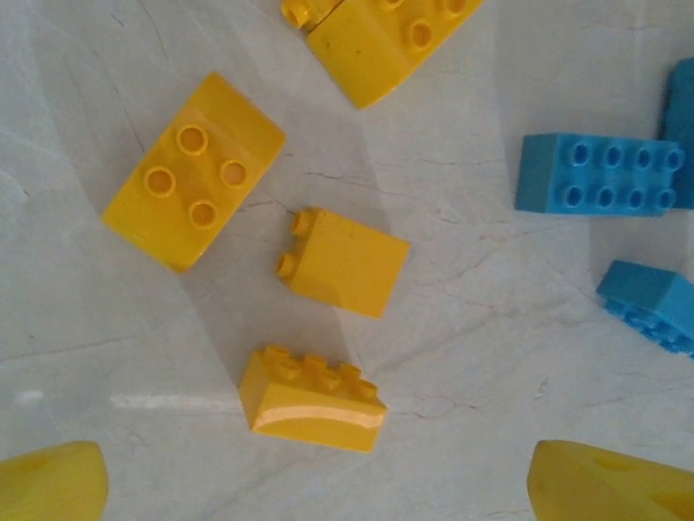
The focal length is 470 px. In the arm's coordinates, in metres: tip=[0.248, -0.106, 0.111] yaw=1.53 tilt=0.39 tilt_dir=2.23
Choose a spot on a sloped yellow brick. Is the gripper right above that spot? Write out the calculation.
Sloped yellow brick: pixel (344, 262)
Going straight down, the gripper lands at: (241, 330)
Offset right in the image ≈ 0.036 m
Offset up in the image ≈ 0.027 m
Image right, in the arm's axes = (cos(yaw), sin(yaw)) = (cos(1.53), sin(1.53)) = (0.041, 0.999)
Image up, in the arm's axes = (-sin(yaw), cos(yaw)) = (-0.999, 0.041)
Move = offset right × image right + offset up × image up = 0.036 × (0.041, 0.999) + 0.027 × (-0.999, 0.041) = (-0.025, 0.037) m
New position = tip + move = (0.248, -0.106) + (-0.025, 0.037) = (0.223, -0.069) m
Distance to move = √((-0.025)² + 0.037²) = 0.045 m
Lined up (within 0.02 m)? 0.045 ≥ 0.02, so no
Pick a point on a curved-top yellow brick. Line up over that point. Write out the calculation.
Curved-top yellow brick: pixel (311, 398)
Going straight down, the gripper lands at: (241, 330)
Offset right in the image ≈ 0.019 m
Offset up in the image ≈ -0.017 m
Image right, in the arm's axes = (cos(yaw), sin(yaw)) = (cos(1.53), sin(1.53)) = (0.041, 0.999)
Image up, in the arm's axes = (-sin(yaw), cos(yaw)) = (-0.999, 0.041)
Move = offset right × image right + offset up × image up = 0.019 × (0.041, 0.999) + (-0.017) × (-0.999, 0.041) = (0.018, 0.018) m
New position = tip + move = (0.248, -0.106) + (0.018, 0.018) = (0.266, -0.088) m
Distance to move = √(0.018² + 0.018²) = 0.025 m
Lined up already (within 0.02 m)? 0.025 ≥ 0.02, so no
